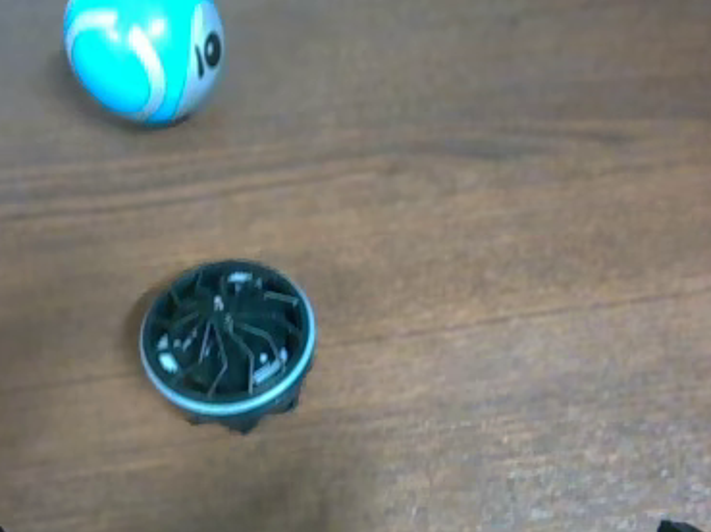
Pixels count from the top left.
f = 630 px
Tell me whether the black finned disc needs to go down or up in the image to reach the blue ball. up
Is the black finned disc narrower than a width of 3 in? yes
